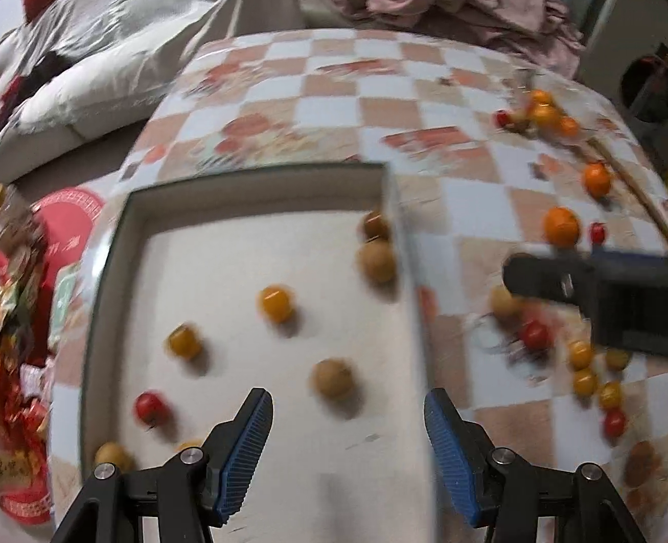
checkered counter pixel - (329, 112)
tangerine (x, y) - (560, 225)
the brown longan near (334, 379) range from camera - 6 in
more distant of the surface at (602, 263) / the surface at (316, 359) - the surface at (316, 359)
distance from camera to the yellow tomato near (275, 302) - 7 in
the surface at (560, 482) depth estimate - 2 in
